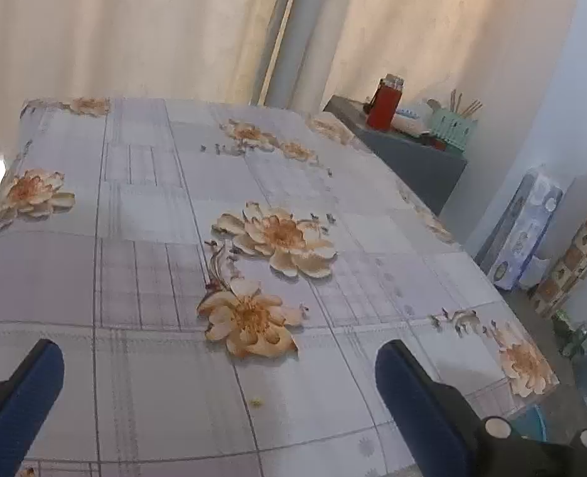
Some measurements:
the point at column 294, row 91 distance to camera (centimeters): 115
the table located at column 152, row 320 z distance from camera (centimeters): 27
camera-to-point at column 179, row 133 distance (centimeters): 53
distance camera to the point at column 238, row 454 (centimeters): 21
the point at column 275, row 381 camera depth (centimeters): 26
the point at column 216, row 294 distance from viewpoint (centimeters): 31
